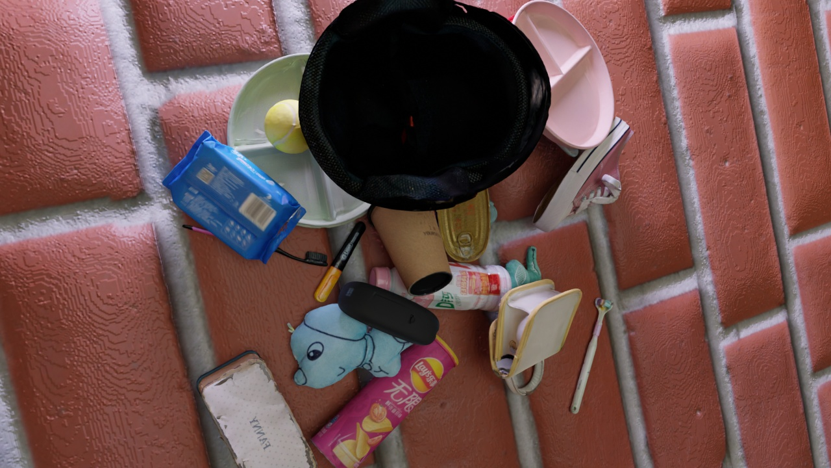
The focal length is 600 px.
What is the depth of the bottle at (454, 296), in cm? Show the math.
Edge pixels: (368, 281), (512, 284)
Real size across the view: about 20.2 cm
Apparent size = sqrt((512 - 368)^2 + (284 - 281)^2) = 144 px
Depth = focal length * real size / apparent size = 600 * 20.2 / 144 = 84.2 cm
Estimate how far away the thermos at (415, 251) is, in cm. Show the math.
Edge pixels: (380, 206), (425, 295)
Real size across the view: about 13.0 cm
Apparent size = sqrt((425 - 380)^2 + (295 - 206)^2) = 100 px
Depth = focal length * real size / apparent size = 600 * 13.0 / 100 = 78.0 cm
